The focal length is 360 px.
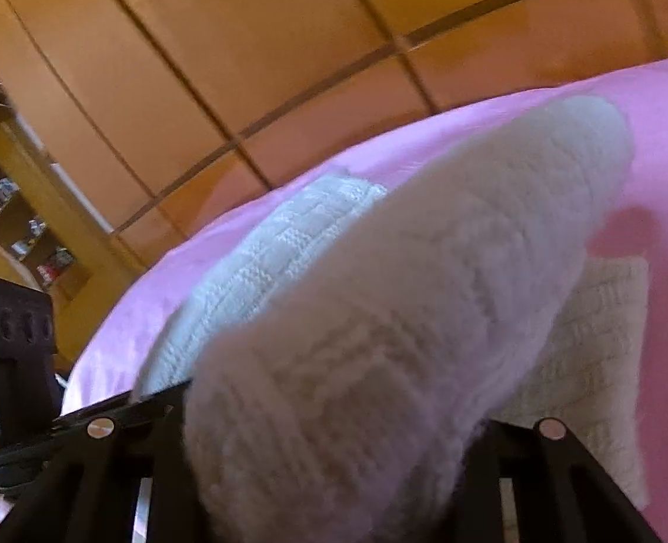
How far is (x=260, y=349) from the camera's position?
0.245 feet

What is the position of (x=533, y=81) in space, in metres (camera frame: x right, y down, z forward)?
(0.338, -0.313, 0.490)

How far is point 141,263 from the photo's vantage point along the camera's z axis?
1233 millimetres

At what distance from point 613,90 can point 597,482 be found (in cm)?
47.5

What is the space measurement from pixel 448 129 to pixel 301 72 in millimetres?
300

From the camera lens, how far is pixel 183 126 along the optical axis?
76.8cm

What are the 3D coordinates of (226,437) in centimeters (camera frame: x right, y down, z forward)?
(-2.1, 3.2, 6.4)

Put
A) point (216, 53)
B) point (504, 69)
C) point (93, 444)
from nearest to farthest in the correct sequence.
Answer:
point (93, 444)
point (504, 69)
point (216, 53)

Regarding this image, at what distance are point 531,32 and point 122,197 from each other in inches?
45.40

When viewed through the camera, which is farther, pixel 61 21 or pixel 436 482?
pixel 61 21

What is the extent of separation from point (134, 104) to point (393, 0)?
2.144 ft

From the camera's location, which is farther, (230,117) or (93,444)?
(230,117)

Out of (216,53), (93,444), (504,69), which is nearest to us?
(93,444)

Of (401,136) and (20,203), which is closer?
(401,136)

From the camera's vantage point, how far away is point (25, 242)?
2.11 meters

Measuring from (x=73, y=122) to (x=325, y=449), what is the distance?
1.18 metres

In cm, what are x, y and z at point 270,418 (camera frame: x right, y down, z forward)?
(-1.2, 2.7, 6.4)

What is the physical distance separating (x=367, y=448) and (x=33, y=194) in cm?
285.1

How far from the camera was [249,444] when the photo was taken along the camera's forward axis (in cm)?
6.2

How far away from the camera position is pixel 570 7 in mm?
365

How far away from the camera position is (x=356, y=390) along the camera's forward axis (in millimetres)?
67

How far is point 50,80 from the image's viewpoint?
0.72 meters

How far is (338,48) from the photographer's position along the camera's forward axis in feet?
1.85
